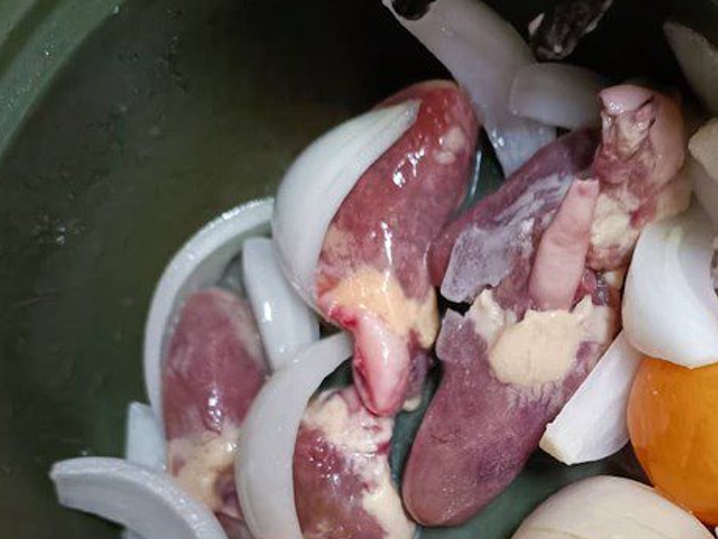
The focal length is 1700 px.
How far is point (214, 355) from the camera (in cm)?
28.3
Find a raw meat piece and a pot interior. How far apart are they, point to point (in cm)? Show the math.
Raw meat piece: pixel (397, 243), depth ~ 27.6 cm
Pot interior: pixel (78, 376), depth ~ 28.2 cm
Gap across the image ~ 5.7 cm
Depth gap = 28.2 - 27.6 = 0.6 cm
Straight-line distance = sqrt(gap across the image**2 + depth gap**2) = sqrt(5.7**2 + 0.6**2) = 5.7 cm
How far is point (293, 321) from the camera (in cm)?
28.6
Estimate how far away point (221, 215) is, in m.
0.291
